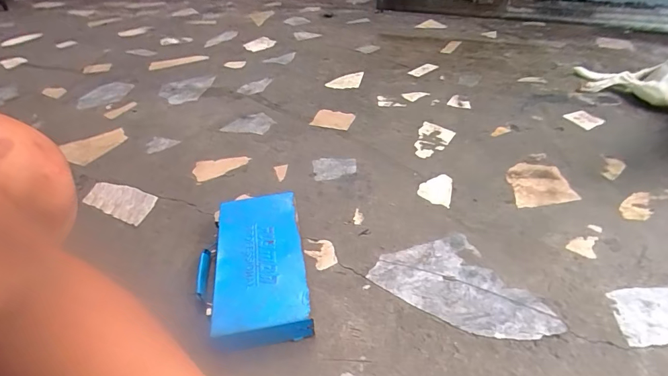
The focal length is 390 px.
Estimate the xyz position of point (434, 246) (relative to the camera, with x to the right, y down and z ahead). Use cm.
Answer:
(18.7, 10.8, 73.1)

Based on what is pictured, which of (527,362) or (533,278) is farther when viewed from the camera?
(533,278)

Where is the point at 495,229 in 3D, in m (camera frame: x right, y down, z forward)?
(0.312, 0.080, 0.757)

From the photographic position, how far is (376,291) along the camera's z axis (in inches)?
26.16

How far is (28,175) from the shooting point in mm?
314

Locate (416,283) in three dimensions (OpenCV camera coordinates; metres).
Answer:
(0.140, 0.163, 0.670)

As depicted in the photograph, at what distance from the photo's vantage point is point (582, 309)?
61.1cm

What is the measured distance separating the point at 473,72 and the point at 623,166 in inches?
24.80

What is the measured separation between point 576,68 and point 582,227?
2.624 feet

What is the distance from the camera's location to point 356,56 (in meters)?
1.611

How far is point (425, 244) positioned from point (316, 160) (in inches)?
14.70

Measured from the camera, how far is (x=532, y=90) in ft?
4.073

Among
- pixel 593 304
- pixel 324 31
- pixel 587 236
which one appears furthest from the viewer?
pixel 324 31

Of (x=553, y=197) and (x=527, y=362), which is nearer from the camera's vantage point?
(x=527, y=362)

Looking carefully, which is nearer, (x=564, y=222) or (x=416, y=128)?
(x=564, y=222)

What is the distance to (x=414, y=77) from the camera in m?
1.389

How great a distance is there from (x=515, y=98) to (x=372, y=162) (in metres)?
0.563

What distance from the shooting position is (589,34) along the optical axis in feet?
4.862

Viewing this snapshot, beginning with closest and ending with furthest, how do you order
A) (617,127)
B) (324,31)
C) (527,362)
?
(527,362), (617,127), (324,31)

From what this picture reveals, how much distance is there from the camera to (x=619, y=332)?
1.900ft

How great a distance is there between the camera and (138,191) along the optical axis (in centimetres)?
92.4

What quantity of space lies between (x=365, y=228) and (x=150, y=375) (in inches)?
21.77

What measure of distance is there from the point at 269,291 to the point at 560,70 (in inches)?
49.09
